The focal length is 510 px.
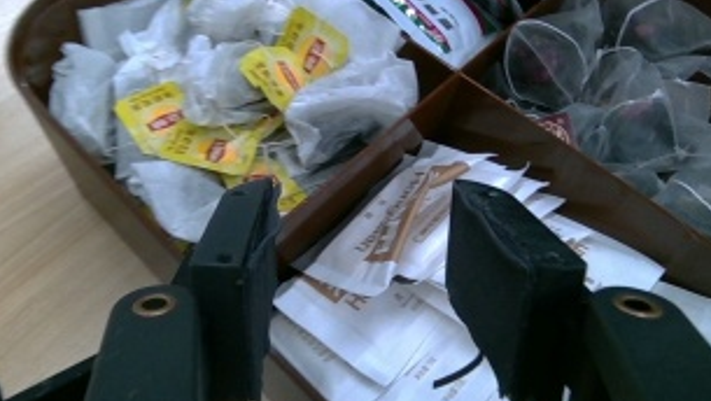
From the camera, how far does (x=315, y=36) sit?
20.2 cm

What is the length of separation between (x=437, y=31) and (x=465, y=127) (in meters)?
0.043

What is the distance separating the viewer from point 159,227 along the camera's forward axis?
0.142 m

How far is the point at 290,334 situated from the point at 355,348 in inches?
0.89

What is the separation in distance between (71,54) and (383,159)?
12.6 cm

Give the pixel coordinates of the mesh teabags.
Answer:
[642,113]

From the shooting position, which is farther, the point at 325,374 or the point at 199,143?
the point at 199,143

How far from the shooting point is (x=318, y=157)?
0.192 meters

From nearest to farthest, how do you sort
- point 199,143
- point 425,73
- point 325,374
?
point 325,374 → point 199,143 → point 425,73

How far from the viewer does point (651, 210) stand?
0.179m

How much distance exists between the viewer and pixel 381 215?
18.3 centimetres

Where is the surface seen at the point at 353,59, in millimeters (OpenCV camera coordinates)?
(-1, -55, 199)

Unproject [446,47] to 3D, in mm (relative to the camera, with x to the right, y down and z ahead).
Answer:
(37, -64, 212)

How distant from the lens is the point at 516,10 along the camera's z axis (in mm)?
240

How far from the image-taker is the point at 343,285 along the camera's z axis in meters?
0.161

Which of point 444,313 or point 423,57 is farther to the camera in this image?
point 423,57

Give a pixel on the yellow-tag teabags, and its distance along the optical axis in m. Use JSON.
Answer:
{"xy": [245, 99], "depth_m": 0.186}

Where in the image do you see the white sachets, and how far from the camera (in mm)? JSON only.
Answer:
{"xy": [432, 252], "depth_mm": 169}

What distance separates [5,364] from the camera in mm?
169

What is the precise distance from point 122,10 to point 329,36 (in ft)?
0.283
